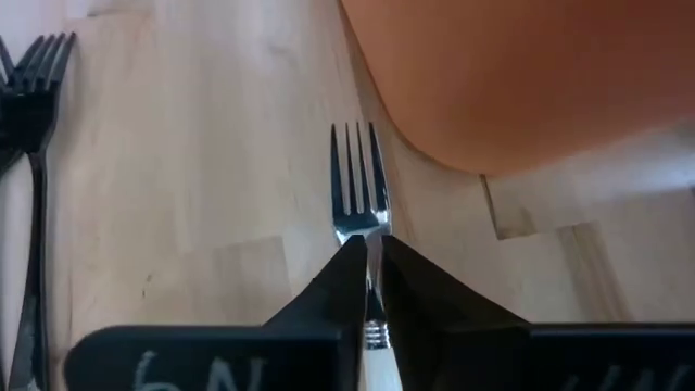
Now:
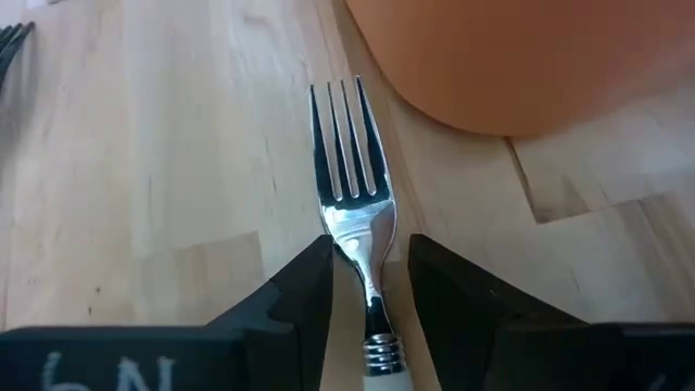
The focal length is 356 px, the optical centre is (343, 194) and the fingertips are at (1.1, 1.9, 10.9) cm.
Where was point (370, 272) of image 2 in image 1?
[370, 269]
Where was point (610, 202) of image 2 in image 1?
[553, 226]
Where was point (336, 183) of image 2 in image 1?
[346, 201]
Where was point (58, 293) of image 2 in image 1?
[114, 279]
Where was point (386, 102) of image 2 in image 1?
[387, 132]
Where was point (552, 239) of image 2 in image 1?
[507, 252]
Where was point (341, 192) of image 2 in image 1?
[350, 209]
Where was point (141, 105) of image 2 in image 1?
[179, 121]
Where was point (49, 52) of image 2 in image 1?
[91, 61]
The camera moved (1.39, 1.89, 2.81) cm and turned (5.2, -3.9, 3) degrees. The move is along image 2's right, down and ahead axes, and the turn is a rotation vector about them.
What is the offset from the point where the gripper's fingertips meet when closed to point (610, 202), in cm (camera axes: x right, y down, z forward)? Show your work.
Match in image 1: (553, 226)
Lens distortion: small
With the camera's turn undone = (553, 226) rotated by (-5.2, 3.9, -3) degrees = (592, 249)
Disparity in y = 249 - 202 = 47 px
Pixels from centre = 249 - 194 = 55 px
Depth = (focal length × move down - pixels from centre × move ahead) / disparity = (356 × 1.89 - 55 × 2.81) / 47 = (672.84 - 154.55) / 47 = 518.29 / 47 = 11.0 cm
Right of the camera ≈ 8.4 cm
Down from the camera ≈ 0.2 cm
Offset = (right, down, depth) - fingertips = (8.4, 0.2, 11.0) - (1.1, 1.9, 10.9) = (7.3, -1.7, 0.1) cm
Would closing now pinch that exact spot? no
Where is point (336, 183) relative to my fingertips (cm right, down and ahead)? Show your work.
Match in image 1: (346, 201)
Lens distortion: small
With the camera's turn undone = (346, 201) rotated by (-5.2, 3.9, -3) degrees = (372, 233)
Disparity in y = 233 - 183 = 50 px
Pixels from centre = 233 - 194 = 39 px
Depth = (focal length × move down - pixels from centre × move ahead) / disparity = (356 × 1.89 - 39 × 2.81) / 50 = (672.84 - 109.59) / 50 = 563.25 / 50 = 11.3 cm
Right of the camera = (x - centre x) × depth / focal length = (336 - 343) × 11.3 / 356 = -0.2 cm
Down from the camera = (y - centre y) × depth / focal length = (183 - 194) × 11.3 / 356 = -0.3 cm
Offset = (right, down, depth) - fingertips = (-0.2, -0.3, 11.3) - (1.1, 1.9, 10.9) = (-1.3, -2.2, 0.4) cm
Would closing now pinch that exact spot? no
